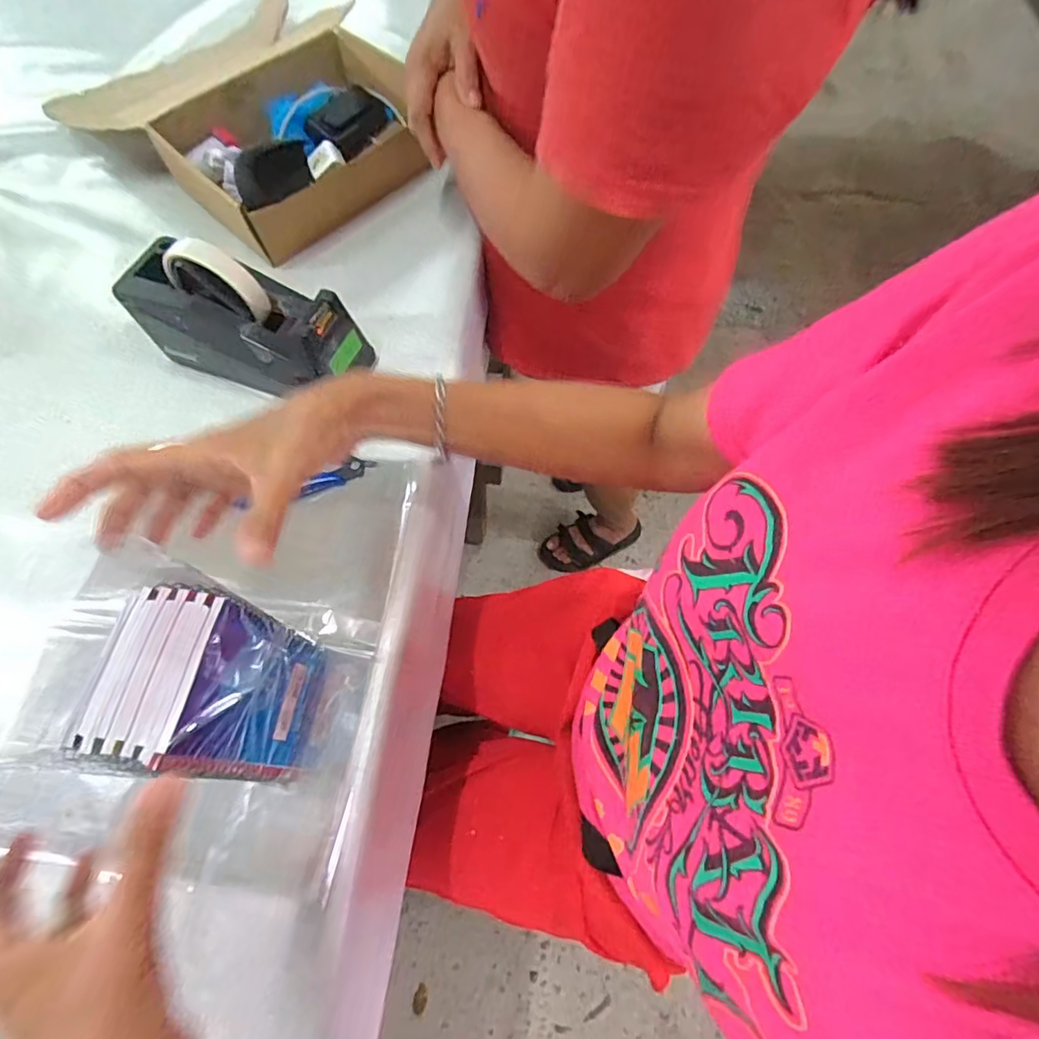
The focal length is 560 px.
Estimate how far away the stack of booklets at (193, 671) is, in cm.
34.9
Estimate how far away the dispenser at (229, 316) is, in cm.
50.4
